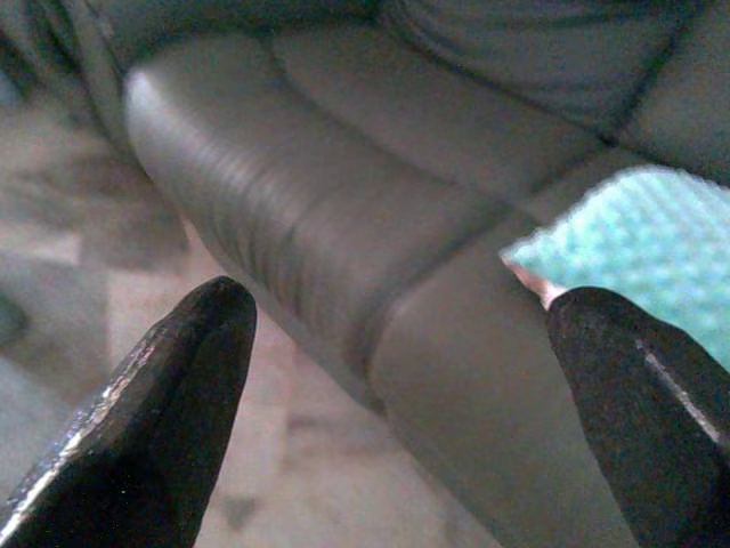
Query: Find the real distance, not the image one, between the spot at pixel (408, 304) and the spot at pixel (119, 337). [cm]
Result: 68.5
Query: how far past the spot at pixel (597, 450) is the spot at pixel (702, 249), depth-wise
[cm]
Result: 26.3
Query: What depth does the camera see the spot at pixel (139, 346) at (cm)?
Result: 7.0
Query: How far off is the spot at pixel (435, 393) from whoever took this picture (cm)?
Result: 42.7
